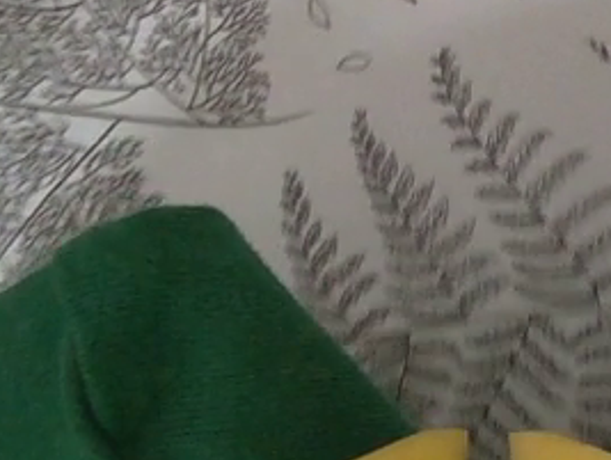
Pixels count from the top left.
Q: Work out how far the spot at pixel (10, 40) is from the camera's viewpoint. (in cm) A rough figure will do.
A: 19 centimeters
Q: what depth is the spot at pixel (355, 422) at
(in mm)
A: 134 millimeters
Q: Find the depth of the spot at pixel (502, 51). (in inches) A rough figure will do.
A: 6 inches
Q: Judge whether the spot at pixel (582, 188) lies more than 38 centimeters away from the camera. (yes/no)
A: no
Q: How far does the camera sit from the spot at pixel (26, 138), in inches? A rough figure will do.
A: 8 inches
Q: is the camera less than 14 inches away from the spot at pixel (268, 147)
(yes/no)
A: yes
